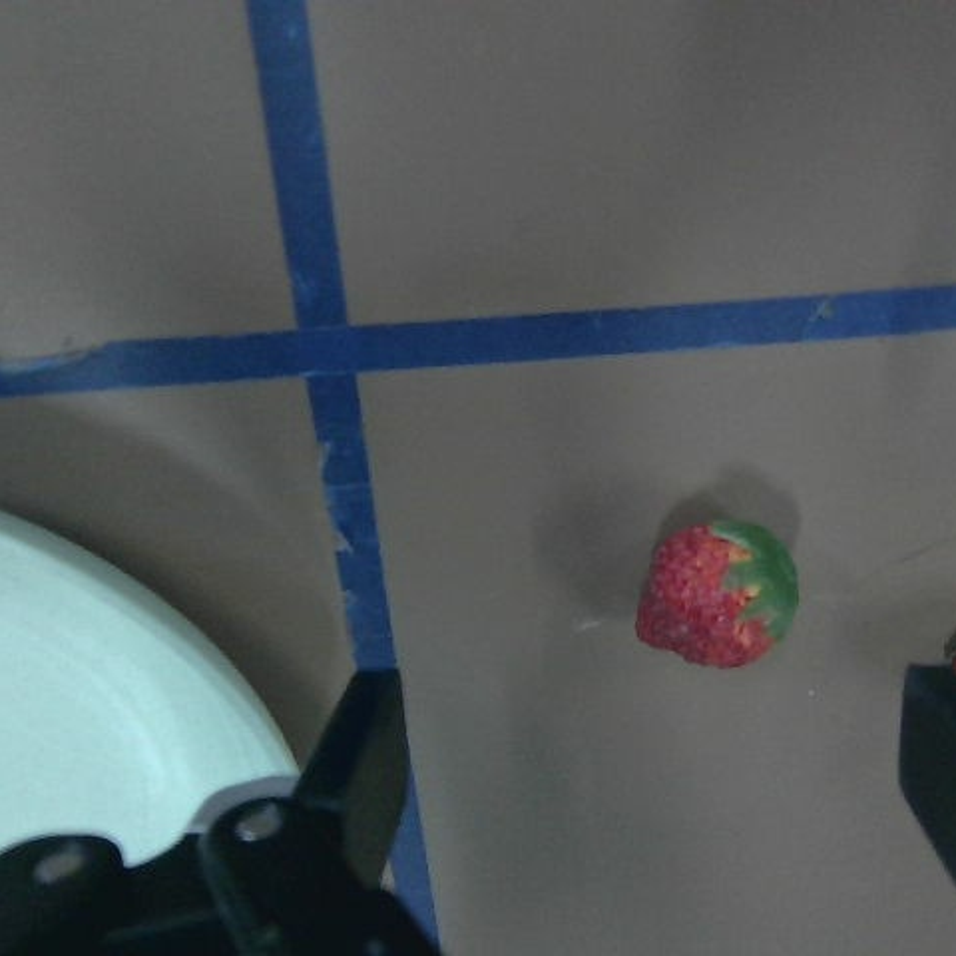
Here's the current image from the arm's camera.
If this picture were projected onto a translucent screen, which side would the strawberry near (721,588) be on for someone watching from behind it: right or left?
Left
With the gripper at the image centre, which of its sides is less likely to bump the strawberry near (721,588), left or right?
Left
